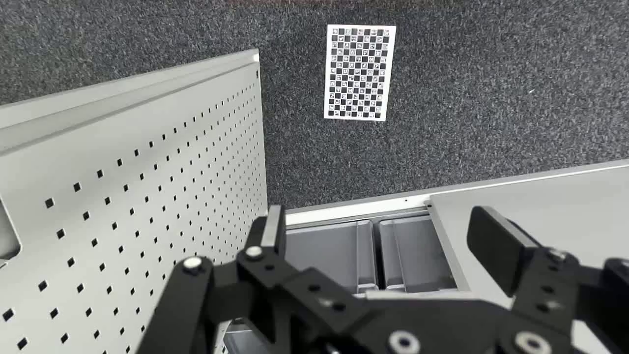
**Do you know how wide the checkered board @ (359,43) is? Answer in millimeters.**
214 millimeters

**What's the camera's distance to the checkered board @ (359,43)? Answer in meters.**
1.083 meters

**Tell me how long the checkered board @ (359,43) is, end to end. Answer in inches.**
11.8 inches

